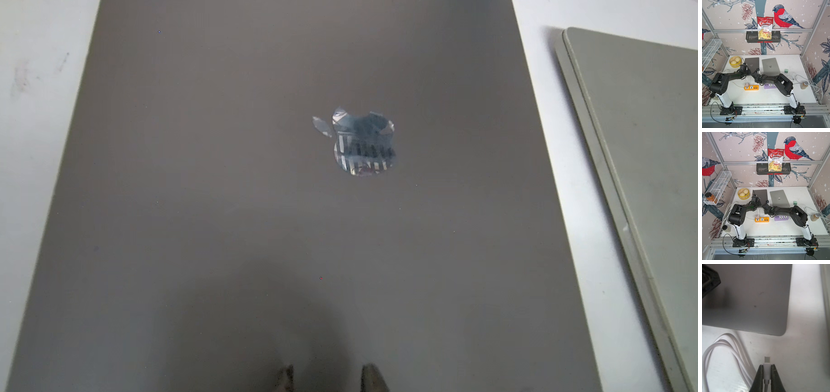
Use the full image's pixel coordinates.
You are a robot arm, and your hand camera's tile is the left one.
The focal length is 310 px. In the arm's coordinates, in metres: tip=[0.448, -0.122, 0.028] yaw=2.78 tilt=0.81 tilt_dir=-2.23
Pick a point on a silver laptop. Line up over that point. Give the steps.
Silver laptop: at (668, 175)
Going straight down, the gripper lands at: (318, 375)
Error right in the picture ≈ 0.216 m
Error up in the picture ≈ 0.089 m
Picture right, in the arm's axes = (cos(yaw), sin(yaw)) = (cos(2.78), sin(2.78)) = (-0.935, 0.354)
Picture up, in the arm's axes = (-sin(yaw), cos(yaw)) = (-0.354, -0.935)
Move = error right · picture right + error up · picture up = 0.216 · (-0.935, 0.354) + 0.089 · (-0.354, -0.935) = (-0.233, -0.007) m
New position = tip + move = (0.448, -0.122) + (-0.233, -0.007) = (0.215, -0.129) m
Distance to move = √((-0.233)² + (-0.007)²) = 0.233 m
Lined up already (within 0.02 m)? 0.233 ≥ 0.02, so no
